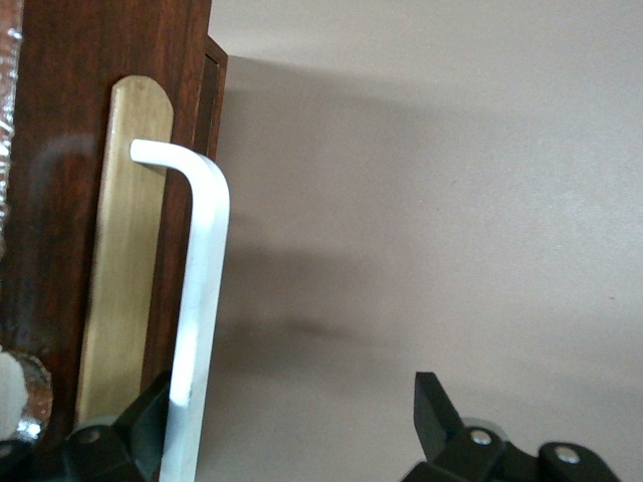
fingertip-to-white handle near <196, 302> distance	6.6 centimeters
